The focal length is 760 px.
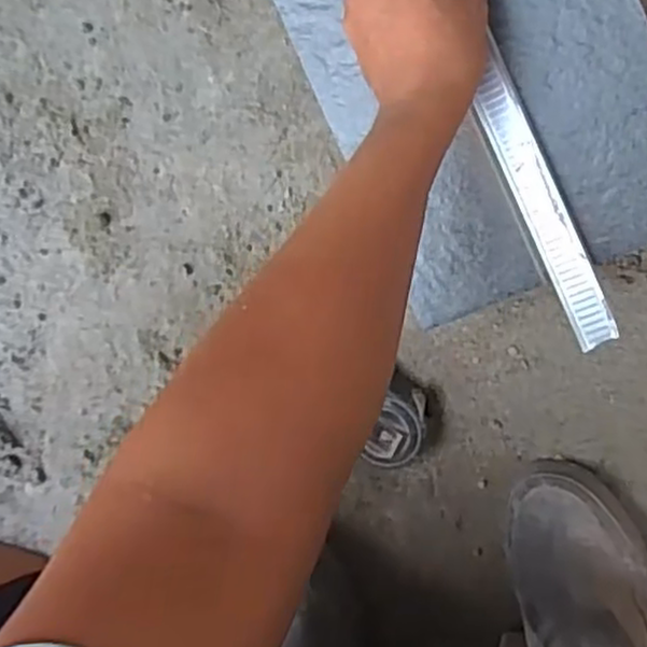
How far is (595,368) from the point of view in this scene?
23.07 inches

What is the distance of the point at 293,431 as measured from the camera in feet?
1.039

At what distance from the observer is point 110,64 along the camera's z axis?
2.231 ft

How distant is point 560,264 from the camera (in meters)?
0.463

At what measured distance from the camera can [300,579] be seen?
1.044 ft

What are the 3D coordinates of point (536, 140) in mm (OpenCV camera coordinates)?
(135, -115, 457)

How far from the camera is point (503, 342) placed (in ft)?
1.992

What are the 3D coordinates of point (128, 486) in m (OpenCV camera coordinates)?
(-0.064, 0.053, 0.296)

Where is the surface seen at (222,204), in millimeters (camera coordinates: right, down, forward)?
(-82, -106, 671)

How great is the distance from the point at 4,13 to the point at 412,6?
0.466 m

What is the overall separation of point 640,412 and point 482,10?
0.346m

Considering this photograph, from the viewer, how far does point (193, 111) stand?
660mm

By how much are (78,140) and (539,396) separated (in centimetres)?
46.2

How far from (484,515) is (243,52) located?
43.7cm

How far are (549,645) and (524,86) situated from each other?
1.285 ft

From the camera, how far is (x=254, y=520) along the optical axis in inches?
11.80

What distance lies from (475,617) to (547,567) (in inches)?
5.21

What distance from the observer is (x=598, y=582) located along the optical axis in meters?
0.589
